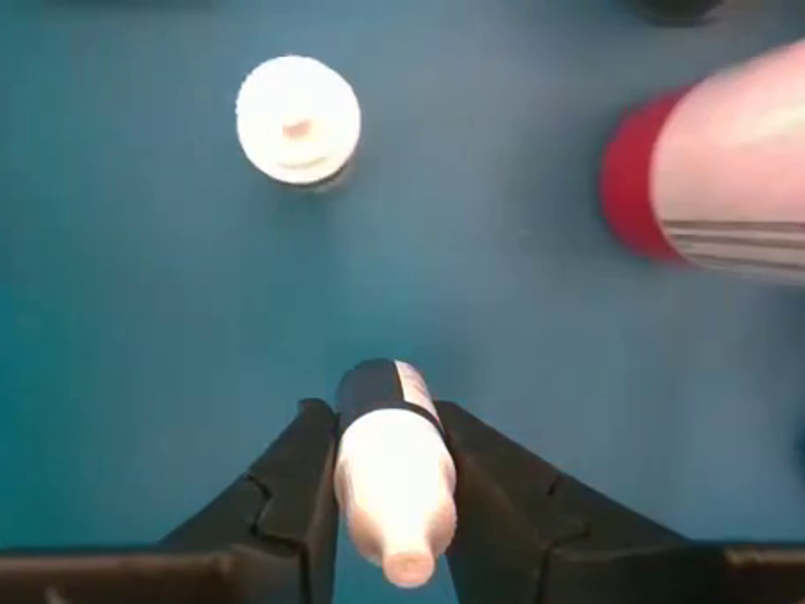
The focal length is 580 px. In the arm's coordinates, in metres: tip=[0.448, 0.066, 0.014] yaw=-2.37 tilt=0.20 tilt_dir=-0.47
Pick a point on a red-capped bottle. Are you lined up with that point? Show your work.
Red-capped bottle: pixel (750, 169)
Going straight down, the gripper lands at: (382, 420)
Error right in the picture ≈ 0.045 m
Error up in the picture ≈ 0.044 m
Picture right, in the arm's axes = (cos(yaw), sin(yaw)) = (cos(-2.37), sin(-2.37)) = (-0.717, -0.697)
Picture up, in the arm's axes = (-sin(yaw), cos(yaw)) = (0.697, -0.717)
Move = error right × picture right + error up × picture up = 0.045 × (-0.717, -0.697) + 0.044 × (0.697, -0.717) = (-0.002, -0.063) m
Target = tip + move = (0.448, 0.066) + (-0.002, -0.063) = (0.446, 0.003) m
Distance to move = √((-0.002)² + (-0.063)²) = 0.063 m
Lined up (within 0.02 m)? 0.063 ≥ 0.02, so no
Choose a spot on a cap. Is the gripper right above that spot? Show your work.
Cap: pixel (382, 427)
Going straight down, the gripper lands at: (382, 420)
Error right in the picture ≈ -0.001 m
Error up in the picture ≈ 0.008 m
Picture right, in the arm's axes = (cos(yaw), sin(yaw)) = (cos(-2.37), sin(-2.37)) = (-0.717, -0.697)
Picture up, in the arm's axes = (-sin(yaw), cos(yaw)) = (0.697, -0.717)
Move = error right × picture right + error up × picture up = -0.001 × (-0.717, -0.697) + 0.008 × (0.697, -0.717) = (0.006, -0.005) m
Target = tip + move = (0.448, 0.066) + (0.006, -0.005) = (0.454, 0.061) m
Distance to move = √(0.006² + (-0.005)²) = 0.008 m
Lined up (within 0.02 m)? 0.008 < 0.02, so yes
